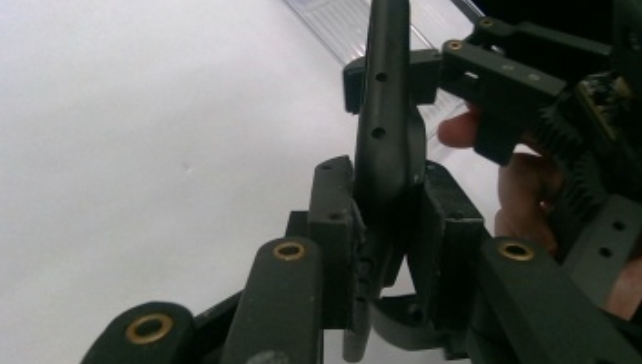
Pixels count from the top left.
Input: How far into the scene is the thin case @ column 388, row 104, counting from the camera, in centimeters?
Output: 10 centimeters
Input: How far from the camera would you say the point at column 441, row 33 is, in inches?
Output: 17 inches
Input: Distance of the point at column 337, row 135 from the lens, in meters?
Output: 0.31 meters
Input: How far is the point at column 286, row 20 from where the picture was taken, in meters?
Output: 0.34 meters
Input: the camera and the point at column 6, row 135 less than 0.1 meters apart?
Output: No
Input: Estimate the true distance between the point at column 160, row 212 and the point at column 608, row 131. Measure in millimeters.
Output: 213 millimeters
